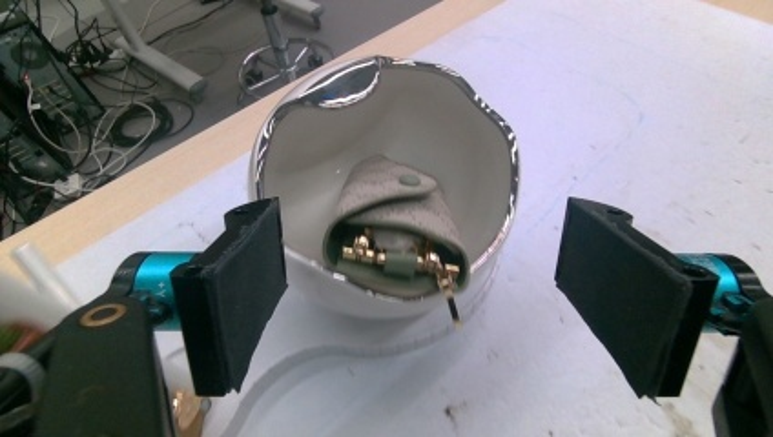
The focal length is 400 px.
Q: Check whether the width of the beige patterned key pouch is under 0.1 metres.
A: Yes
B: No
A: A
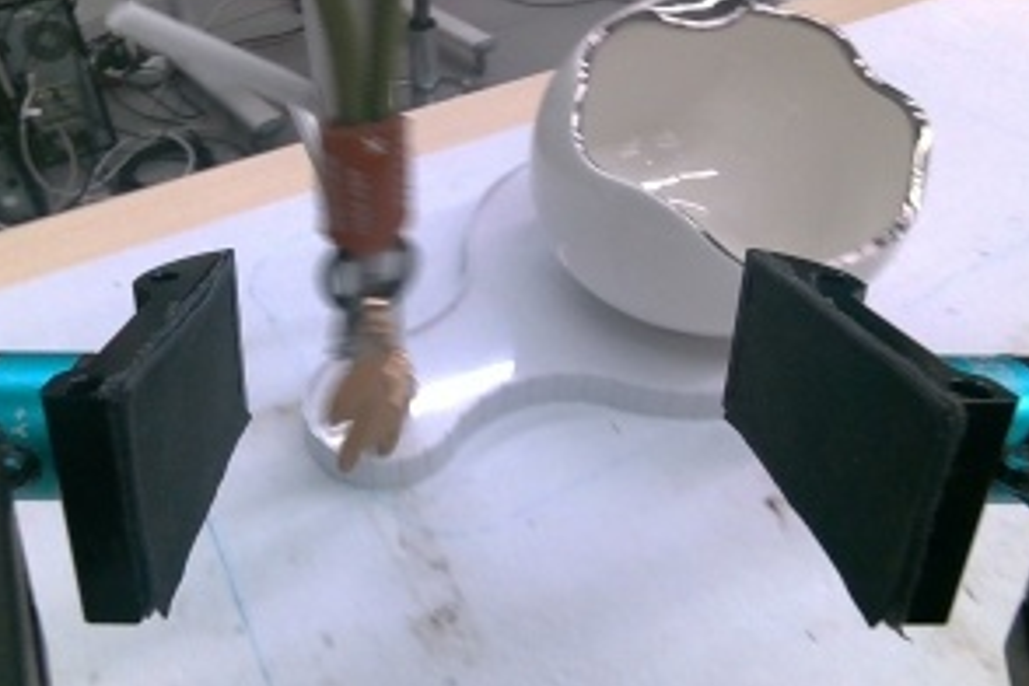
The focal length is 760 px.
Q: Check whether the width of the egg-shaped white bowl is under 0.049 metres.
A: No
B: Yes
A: A
